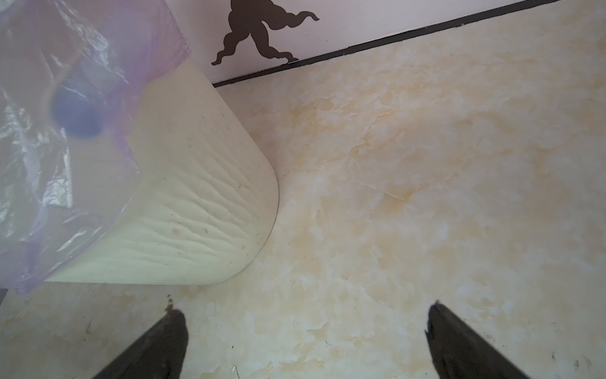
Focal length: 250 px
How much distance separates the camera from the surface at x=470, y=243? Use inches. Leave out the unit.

10.7

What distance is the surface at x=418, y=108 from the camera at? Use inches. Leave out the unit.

13.9

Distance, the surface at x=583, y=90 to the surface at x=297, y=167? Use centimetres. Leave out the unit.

36.5

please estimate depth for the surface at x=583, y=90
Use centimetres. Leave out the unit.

28.4

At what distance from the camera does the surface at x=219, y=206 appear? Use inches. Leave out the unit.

9.9

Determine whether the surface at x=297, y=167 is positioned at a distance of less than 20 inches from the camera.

yes

